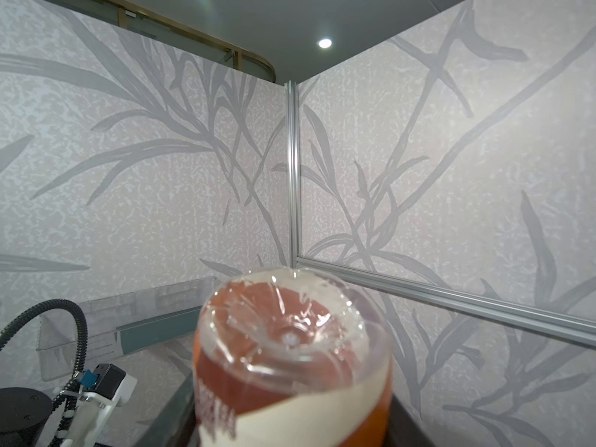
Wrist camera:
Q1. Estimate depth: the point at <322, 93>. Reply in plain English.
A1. Roughly 76.1 centimetres from the viewpoint.

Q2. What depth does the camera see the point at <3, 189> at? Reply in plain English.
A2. Close to 39.4 centimetres.

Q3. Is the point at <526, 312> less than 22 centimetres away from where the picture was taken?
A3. no

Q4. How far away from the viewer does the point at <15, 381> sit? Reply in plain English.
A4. I'd estimate 41.6 centimetres.

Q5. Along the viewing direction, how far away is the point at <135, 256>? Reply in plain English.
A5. 54.3 centimetres, roughly.

